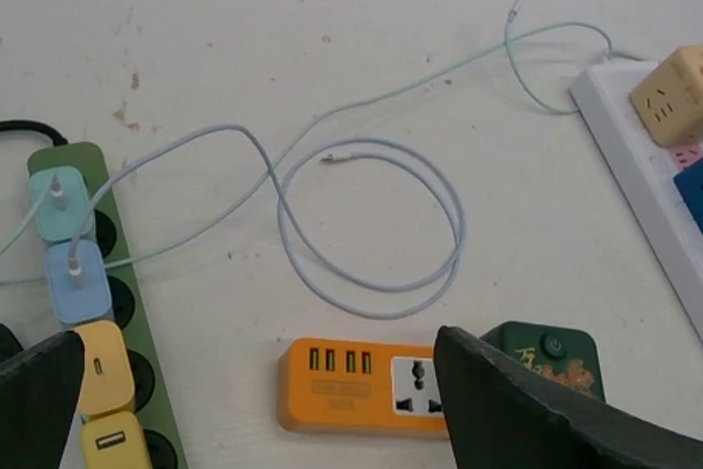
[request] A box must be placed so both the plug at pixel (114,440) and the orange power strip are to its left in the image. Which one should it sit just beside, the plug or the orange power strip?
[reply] the orange power strip
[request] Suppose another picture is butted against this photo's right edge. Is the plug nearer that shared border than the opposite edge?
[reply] no
